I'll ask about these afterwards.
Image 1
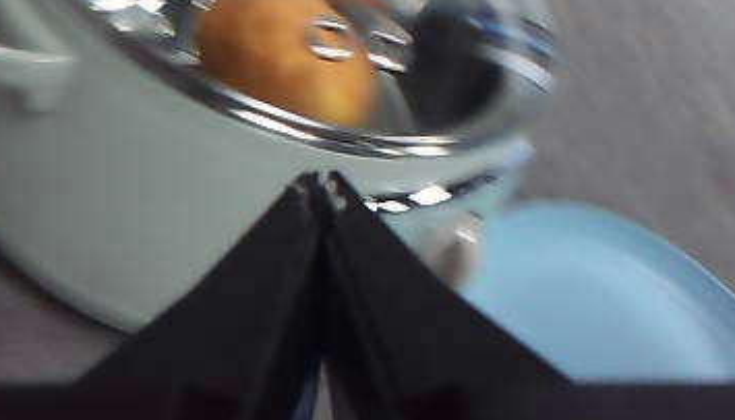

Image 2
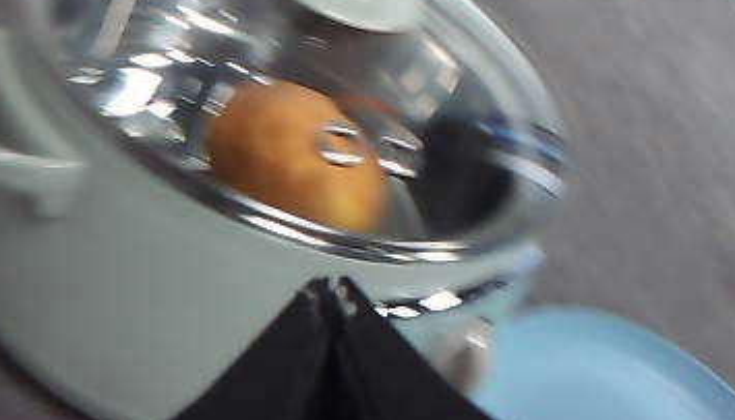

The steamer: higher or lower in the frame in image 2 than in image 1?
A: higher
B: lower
B

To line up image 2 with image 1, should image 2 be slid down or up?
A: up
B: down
A

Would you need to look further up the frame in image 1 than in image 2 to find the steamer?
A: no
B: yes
B

